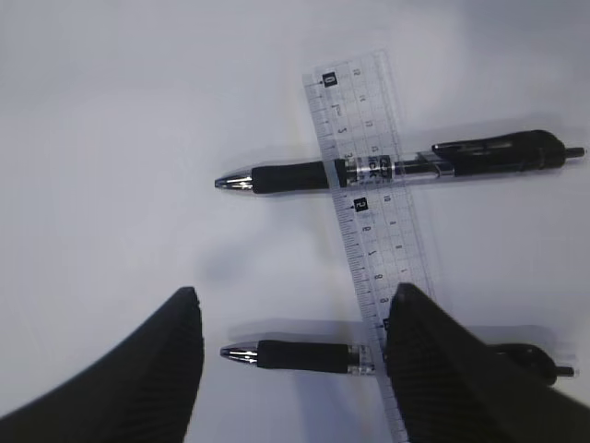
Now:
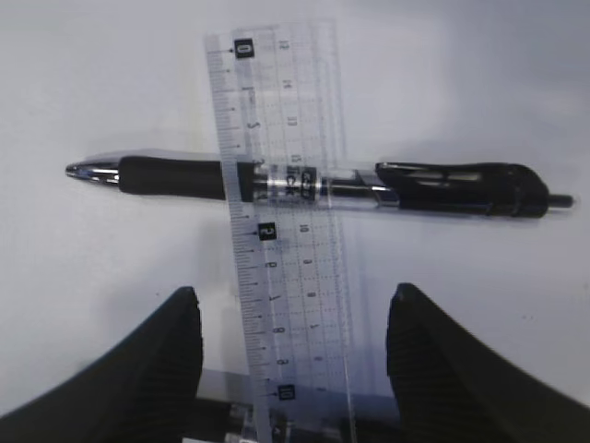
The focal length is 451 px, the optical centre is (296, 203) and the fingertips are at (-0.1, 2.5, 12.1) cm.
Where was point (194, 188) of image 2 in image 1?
[306, 181]
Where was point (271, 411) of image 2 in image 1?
[380, 340]
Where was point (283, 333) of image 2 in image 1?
[382, 278]
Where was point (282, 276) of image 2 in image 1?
[375, 236]
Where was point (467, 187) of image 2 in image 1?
[503, 152]
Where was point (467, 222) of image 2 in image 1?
[507, 181]
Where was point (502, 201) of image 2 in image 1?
[531, 159]
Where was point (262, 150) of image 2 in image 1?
[350, 147]
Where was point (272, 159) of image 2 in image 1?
[358, 152]
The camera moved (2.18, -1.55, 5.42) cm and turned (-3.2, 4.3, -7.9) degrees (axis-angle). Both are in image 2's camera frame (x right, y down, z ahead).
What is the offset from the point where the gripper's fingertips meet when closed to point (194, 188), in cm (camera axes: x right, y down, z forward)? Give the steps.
Match in image 1: (306, 181)
Lens distortion: small
Corrected for the turn = (306, 181) rotated by (3.2, -4.3, 7.9) degrees = (277, 155)
Disparity in x = 277 - 194 = 83 px
Pixels from centre = 277 - 296 = -19 px
Depth = (focal length * move right - pixels from centre * move ahead) / disparity = (451 * 2.18 - (-19) * 5.42) / 83 = (983.18 - (-102.98)) / 83 = 1086.16 / 83 = 13.1 cm
Right of the camera = (x - centre x) * depth / focal length = (194 - 296) * 13.1 / 451 = -3.0 cm
Down from the camera = (y - centre y) * depth / focal length = (188 - 203) * 13.1 / 451 = -0.4 cm
Offset = (right, down, depth) - fingertips = (-3.0, -0.4, 13.1) - (-0.1, 2.5, 12.1) = (-2.9, -2.9, 1.0) cm
Between the fingers? no
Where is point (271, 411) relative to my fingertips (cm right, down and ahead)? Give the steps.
Match in image 1: (380, 340)
Lens distortion: small
Corrected for the turn = (380, 340) rotated by (3.2, -4.3, 7.9) degrees = (327, 319)
Disparity in y = 319 - 411 = -92 px
Pixels from centre = 319 - 203 = 116 px
Depth = (focal length * move down - pixels from centre * move ahead) / disparity = (451 * (-1.55) - 116 * 5.42) / (-92) = (-699.05 - 628.72) / (-92) = -1327.77 / (-92) = 14.4 cm
Right of the camera = (x - centre x) * depth / focal length = (271 - 296) * 14.4 / 451 = -0.8 cm
Down from the camera = (y - centre y) * depth / focal length = (411 - 203) * 14.4 / 451 = 6.6 cm
Offset = (right, down, depth) - fingertips = (-0.8, 6.6, 14.4) - (-0.1, 2.5, 12.1) = (-0.7, 4.1, 2.3) cm
Between the fingers? no
